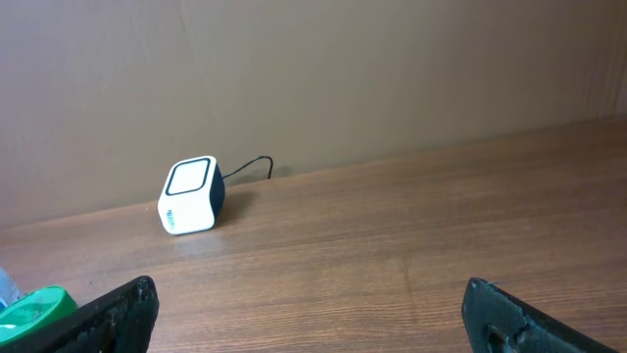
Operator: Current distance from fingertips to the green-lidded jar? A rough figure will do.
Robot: 325 mm
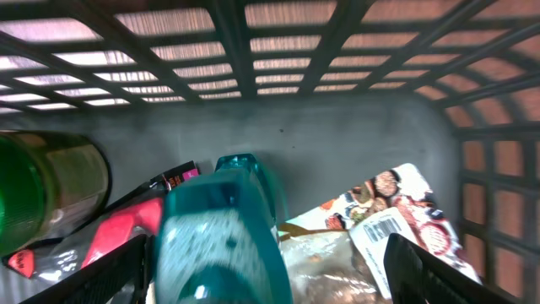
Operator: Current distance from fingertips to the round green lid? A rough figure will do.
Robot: 124 mm
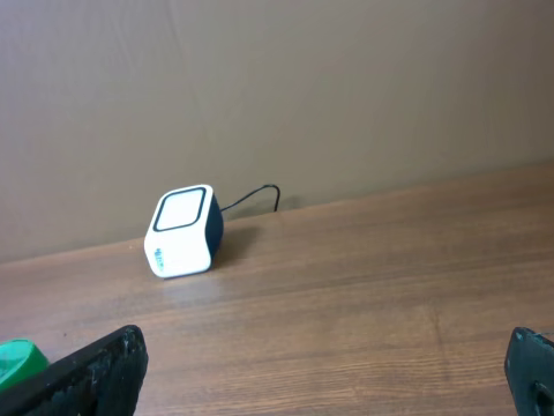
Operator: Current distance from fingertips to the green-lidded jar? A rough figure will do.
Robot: 330 mm
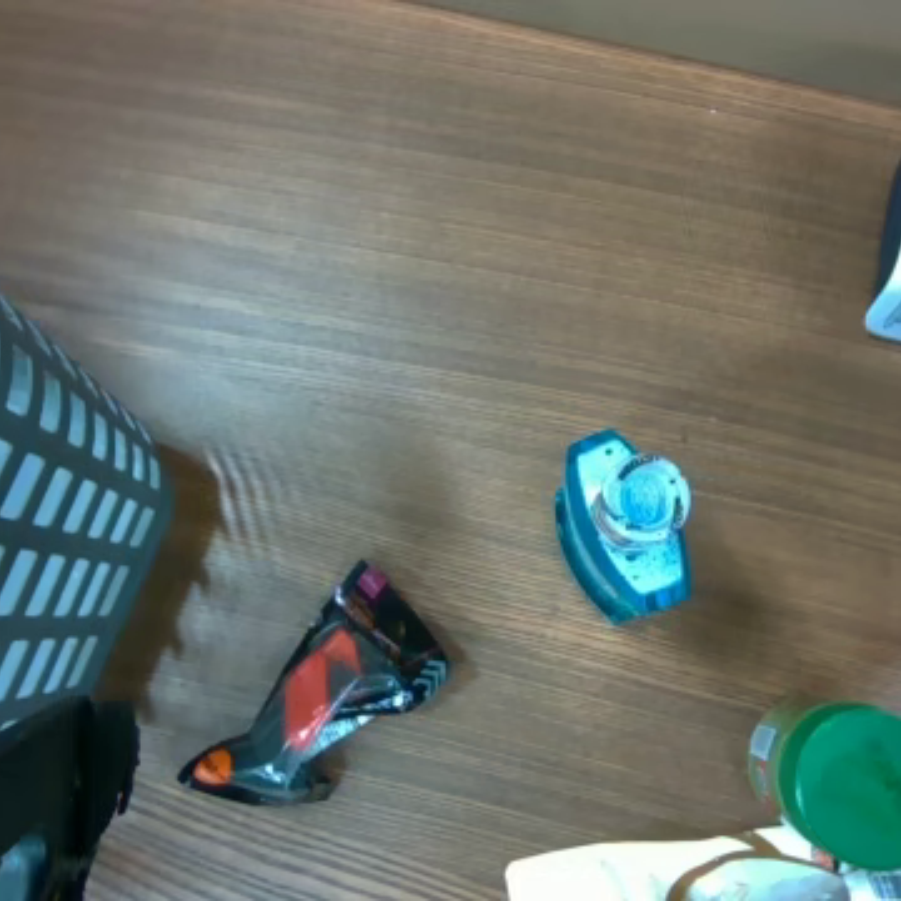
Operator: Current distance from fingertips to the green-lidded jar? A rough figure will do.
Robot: 298 mm
